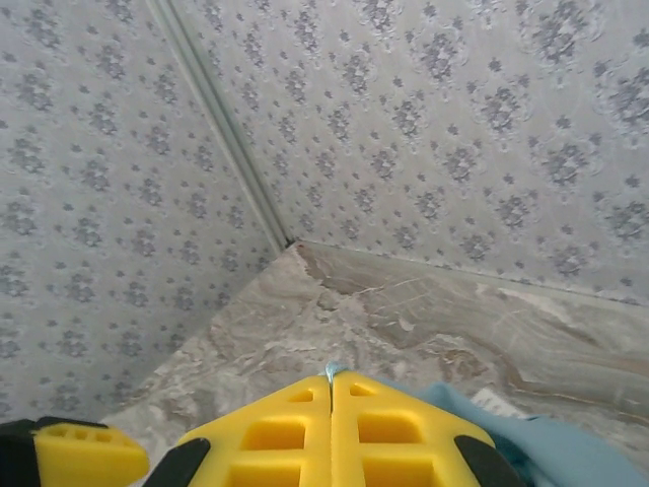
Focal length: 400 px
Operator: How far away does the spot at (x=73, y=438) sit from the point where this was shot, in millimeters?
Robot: I'd say 230mm.
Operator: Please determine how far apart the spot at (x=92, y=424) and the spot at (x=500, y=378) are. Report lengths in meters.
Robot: Straight line: 0.375m.
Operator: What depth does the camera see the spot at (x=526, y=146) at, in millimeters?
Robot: It's about 420mm away.
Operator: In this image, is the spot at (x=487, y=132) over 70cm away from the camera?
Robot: Nope
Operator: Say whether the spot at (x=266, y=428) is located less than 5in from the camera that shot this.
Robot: Yep
